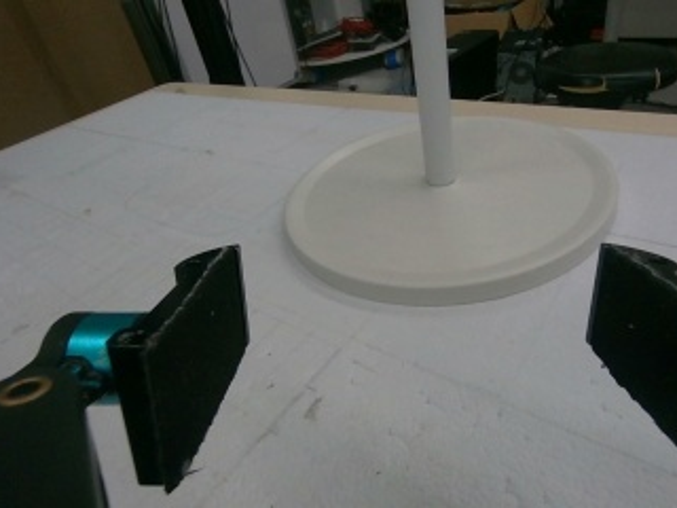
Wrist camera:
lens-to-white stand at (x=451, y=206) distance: 26.3 centimetres.
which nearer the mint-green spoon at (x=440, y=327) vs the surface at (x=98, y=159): Not in frame.
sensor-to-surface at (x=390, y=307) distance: 22.6 centimetres.
